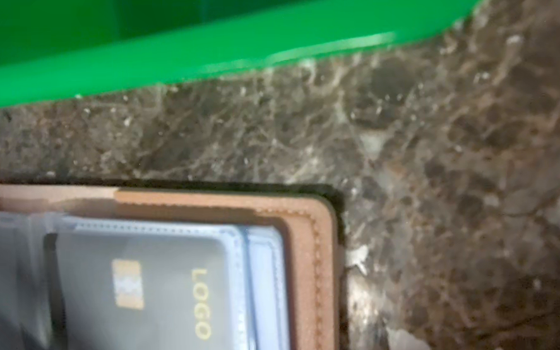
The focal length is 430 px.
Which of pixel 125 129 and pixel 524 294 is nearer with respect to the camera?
pixel 524 294

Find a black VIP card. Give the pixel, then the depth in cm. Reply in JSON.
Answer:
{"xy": [161, 328], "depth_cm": 10.1}

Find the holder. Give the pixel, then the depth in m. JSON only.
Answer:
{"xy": [310, 296], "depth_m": 0.089}

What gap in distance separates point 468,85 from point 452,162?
13 mm

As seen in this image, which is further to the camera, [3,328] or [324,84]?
[3,328]

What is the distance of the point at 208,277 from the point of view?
94 millimetres

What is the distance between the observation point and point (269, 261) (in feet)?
0.293

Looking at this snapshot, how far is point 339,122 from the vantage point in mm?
86

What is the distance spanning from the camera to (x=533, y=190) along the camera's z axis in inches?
2.79

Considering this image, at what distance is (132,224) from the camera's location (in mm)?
104

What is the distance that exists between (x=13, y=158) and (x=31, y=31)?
0.057m

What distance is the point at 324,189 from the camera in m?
0.090

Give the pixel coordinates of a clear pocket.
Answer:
(259,328)

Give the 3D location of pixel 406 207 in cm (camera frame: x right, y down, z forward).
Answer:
(2.6, 0.6, 8.2)

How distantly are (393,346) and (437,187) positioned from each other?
0.033 metres

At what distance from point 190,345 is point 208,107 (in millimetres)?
51

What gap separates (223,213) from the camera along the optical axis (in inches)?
3.82

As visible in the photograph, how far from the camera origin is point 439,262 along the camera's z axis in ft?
0.263

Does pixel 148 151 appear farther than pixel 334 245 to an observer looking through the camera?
Yes

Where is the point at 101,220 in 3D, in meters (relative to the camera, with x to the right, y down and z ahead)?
(-0.042, 0.011, 0.109)
